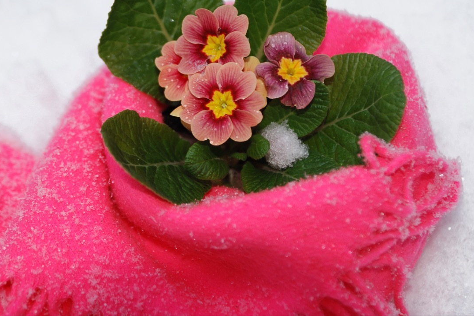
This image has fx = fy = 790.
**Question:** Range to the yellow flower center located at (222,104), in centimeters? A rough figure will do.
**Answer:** 32 cm

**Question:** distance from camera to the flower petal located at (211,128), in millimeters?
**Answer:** 324 mm

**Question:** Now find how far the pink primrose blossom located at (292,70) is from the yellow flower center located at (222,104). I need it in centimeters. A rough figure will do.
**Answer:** 3 cm

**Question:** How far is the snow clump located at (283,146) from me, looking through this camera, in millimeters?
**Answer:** 336 mm

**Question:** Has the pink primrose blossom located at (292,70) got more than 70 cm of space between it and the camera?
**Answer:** Nope

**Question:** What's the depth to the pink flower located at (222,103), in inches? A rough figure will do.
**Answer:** 13 in

